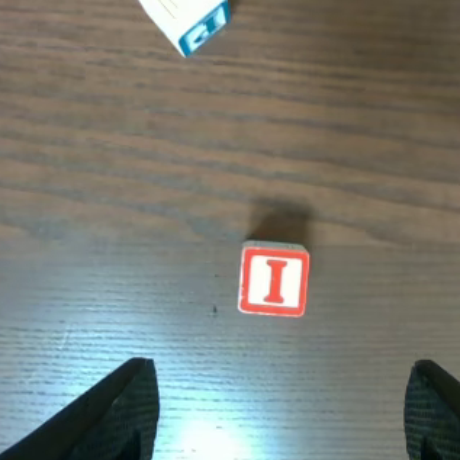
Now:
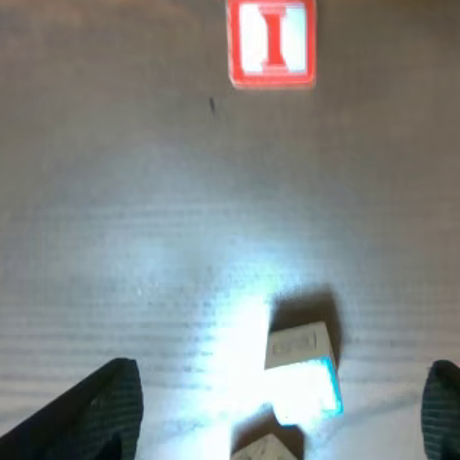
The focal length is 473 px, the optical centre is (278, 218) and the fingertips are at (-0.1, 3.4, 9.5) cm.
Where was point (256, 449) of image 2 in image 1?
out of view
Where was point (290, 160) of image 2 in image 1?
[275, 360]
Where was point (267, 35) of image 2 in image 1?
[271, 279]
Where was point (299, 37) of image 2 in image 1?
[295, 280]
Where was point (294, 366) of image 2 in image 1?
out of view
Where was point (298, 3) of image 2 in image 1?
[297, 258]
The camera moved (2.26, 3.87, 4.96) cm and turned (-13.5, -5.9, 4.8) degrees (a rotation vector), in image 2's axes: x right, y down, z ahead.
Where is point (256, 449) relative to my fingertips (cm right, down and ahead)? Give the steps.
Match in image 1: out of view, so can't triangulate
Estimated depth: about 24.0 cm
Right of the camera = (x - centre x) * depth / focal length = (256 - 278) * 24.0 / 473 = -1.1 cm
Down from the camera = (y - centre y) * depth / focal length = (449 - 218) * 24.0 / 473 = 11.7 cm
Offset = (right, down, depth) - fingertips = (-1.1, 11.7, 24.0) - (-0.1, 3.4, 9.5) = (-1.0, 8.3, 14.5) cm
Is that point where the fingertips would close? no
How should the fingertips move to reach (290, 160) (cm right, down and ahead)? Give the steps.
Match in image 1: (275, 360)
Lens distortion: small
With the camera's turn undone = (275, 360) rotated by (13.5, 5.9, -4.8) degrees = (330, 243)
Shift in y = 243 - 160 = 83 px
Pixels from centre = 243 - 218 = 25 px
Depth = (focal length * move down - pixels from centre * move ahead) / shift = (473 * 3.87 - 25 * 4.96) / 83 = (1830.51 - 124) / 83 = 1706.51 / 83 = 20.6 cm
Right of the camera = (x - centre x) * depth / focal length = (290 - 278) * 20.6 / 473 = 0.5 cm
Down from the camera = (y - centre y) * depth / focal length = (160 - 218) * 20.6 / 473 = -2.5 cm
Offset = (right, down, depth) - fingertips = (0.5, -2.5, 20.6) - (-0.1, 3.4, 9.5) = (0.6, -5.9, 11.1) cm
Is that point where the fingertips would close? no
